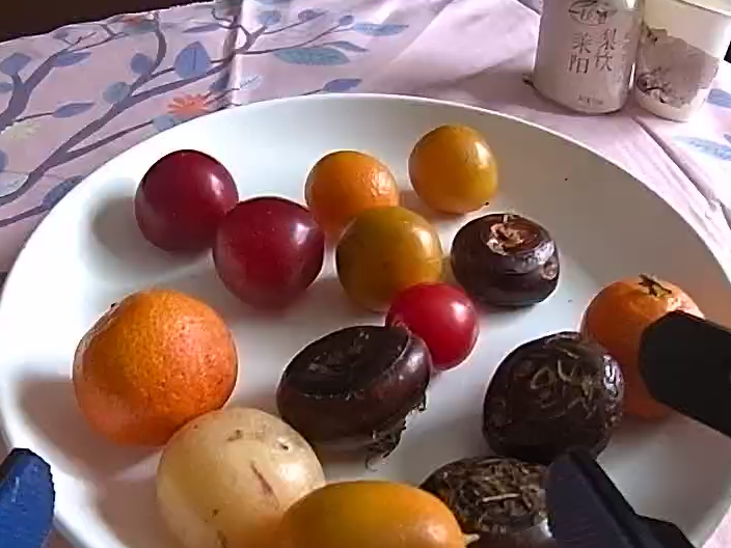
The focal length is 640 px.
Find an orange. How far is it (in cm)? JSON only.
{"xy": [159, 361], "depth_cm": 15.6}
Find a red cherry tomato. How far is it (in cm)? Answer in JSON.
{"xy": [441, 314], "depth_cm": 18.9}
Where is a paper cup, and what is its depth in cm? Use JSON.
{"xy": [689, 19], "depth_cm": 30.4}
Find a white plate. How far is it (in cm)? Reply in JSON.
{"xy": [84, 258], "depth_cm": 23.2}
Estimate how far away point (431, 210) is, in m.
0.27
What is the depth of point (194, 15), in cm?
48.3
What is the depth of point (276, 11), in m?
0.48
